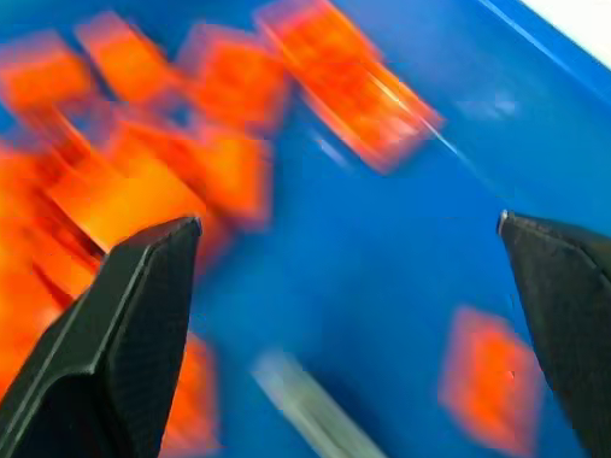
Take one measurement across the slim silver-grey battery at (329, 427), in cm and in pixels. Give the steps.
True span ≈ 1.3 cm
Edge pixels: (310, 445), (345, 414)
Span in the image = √((345 - 310)² + (445 - 414)²) = 47 px
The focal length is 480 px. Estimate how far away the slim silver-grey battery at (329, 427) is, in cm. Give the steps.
Distance = focal length · true span / span in the image = 480 · 1.3 / 47 = 13.3 cm
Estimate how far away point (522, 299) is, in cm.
9.2
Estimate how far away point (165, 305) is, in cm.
7.8
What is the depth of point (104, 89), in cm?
18.1
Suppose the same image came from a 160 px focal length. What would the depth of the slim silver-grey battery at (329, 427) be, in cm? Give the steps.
Distance = focal length · true span / span in the image = 160 · 1.3 / 47 = 4.4 cm
